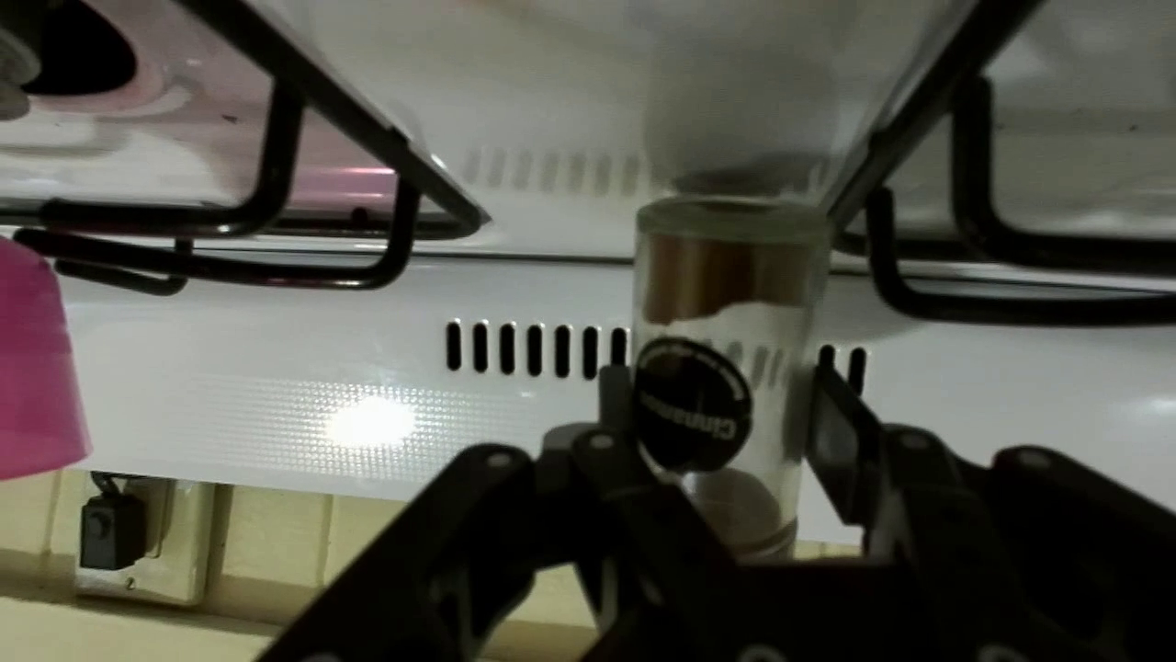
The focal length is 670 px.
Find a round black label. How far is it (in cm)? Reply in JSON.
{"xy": [692, 393], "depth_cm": 14.2}
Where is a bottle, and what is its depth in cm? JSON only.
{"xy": [732, 251], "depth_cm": 13.5}
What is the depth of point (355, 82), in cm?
13.0
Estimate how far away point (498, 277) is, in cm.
25.6
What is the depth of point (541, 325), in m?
0.257
